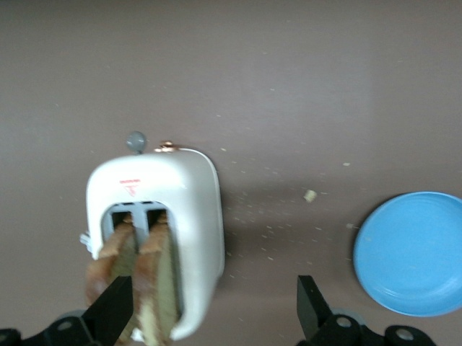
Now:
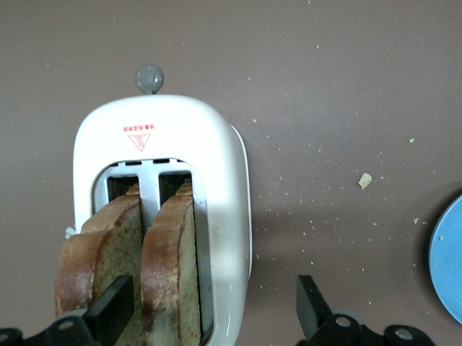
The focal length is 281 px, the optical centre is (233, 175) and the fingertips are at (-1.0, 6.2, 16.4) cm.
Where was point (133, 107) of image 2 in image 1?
[126, 166]
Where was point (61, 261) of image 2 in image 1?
[87, 276]
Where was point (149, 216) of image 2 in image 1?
[140, 239]
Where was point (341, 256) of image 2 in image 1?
[292, 253]
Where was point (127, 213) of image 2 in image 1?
[126, 241]
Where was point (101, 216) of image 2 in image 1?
[109, 245]
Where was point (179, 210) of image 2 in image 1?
[158, 240]
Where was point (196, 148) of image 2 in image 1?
[169, 194]
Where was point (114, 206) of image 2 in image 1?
[117, 236]
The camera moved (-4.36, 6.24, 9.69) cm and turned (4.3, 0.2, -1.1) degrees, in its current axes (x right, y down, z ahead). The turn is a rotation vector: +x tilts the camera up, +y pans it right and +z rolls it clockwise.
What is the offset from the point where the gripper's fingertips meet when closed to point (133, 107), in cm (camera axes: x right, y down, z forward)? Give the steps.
Match in image 1: (126, 166)
Lens distortion: small
Without the rotation = (126, 166) rotated by (-4.3, -0.2, 1.1) degrees = (125, 185)
Disparity in y = 185 − 107 = 78 px
Pixels from centre = 185 − 175 = 10 px
Depth = (focal length × move down − pixels from centre × move ahead) / disparity = (281 × 6.24 − 10 × 9.69) / 78 = (1753.44 − 96.9) / 78 = 1656.54 / 78 = 21.2 cm
Right of the camera = (x − centre x) × depth / focal length = (133 − 233) × 21.2 / 281 = -7.5 cm
Down from the camera = (y − centre y) × depth / focal length = (107 − 175) × 21.2 / 281 = -5.1 cm
From the fingertips = (right, down, depth) − fingertips = (-7.5, -5.1, 21.2) − (-1.0, 6.2, 16.4) = (-6.5, -11.3, 4.8) cm
Between the fingers? no
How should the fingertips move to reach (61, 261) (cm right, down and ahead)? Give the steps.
Match in image 1: (87, 276)
Lens distortion: small
Without the rotation = (87, 276) rotated by (-4.3, -0.2, 1.1) degrees = (79, 298)
Disparity in y = 298 − 261 = 37 px
Pixels from centre = 298 − 175 = 123 px
Depth = (focal length × move down − pixels from centre × move ahead) / disparity = (281 × 6.24 − 123 × 9.69) / 37 = (1753.44 − 1191.87) / 37 = 561.57 / 37 = 15.2 cm
Right of the camera = (x − centre x) × depth / focal length = (61 − 233) × 15.2 / 281 = -9.3 cm
Down from the camera = (y − centre y) × depth / focal length = (261 − 175) × 15.2 / 281 = 4.7 cm
From the fingertips = (right, down, depth) − fingertips = (-9.3, 4.7, 15.2) − (-1.0, 6.2, 16.4) = (-8.3, -1.5, -1.2) cm
Between the fingers? no
